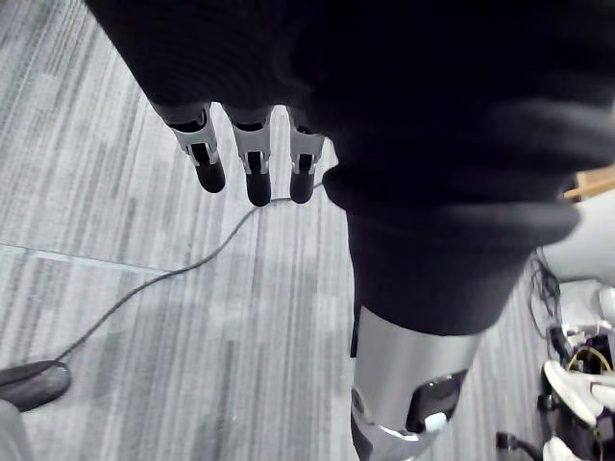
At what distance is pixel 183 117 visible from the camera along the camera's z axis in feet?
0.340

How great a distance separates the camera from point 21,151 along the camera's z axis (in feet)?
1.602

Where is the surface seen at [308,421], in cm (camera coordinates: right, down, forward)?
(-1.6, 43.2, 69.2)

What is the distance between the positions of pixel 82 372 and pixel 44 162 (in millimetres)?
374

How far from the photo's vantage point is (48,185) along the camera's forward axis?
501mm

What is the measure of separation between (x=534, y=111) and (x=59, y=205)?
668mm

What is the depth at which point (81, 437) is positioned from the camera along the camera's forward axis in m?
0.486

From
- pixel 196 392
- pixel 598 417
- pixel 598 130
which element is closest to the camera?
pixel 598 130

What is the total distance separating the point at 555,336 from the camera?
140.5 cm

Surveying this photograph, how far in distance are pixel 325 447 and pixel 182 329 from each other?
44.2cm

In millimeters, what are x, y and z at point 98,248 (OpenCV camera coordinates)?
(-390, 15, 522)

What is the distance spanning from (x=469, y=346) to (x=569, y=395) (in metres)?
1.555

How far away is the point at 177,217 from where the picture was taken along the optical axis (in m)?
0.592

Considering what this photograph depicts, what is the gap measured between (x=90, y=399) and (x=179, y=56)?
2.158ft

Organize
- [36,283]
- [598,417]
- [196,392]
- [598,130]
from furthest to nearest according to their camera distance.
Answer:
[598,417], [196,392], [36,283], [598,130]

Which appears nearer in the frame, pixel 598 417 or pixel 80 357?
pixel 80 357

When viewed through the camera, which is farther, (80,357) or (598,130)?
(80,357)

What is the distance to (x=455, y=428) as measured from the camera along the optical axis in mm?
939

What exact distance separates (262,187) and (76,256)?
1.627 ft

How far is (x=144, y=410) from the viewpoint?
54.1 cm

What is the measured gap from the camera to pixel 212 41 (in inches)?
2.11

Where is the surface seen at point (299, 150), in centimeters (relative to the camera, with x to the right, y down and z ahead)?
(-0.9, -4.9, 15.8)

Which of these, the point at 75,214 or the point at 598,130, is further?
the point at 75,214
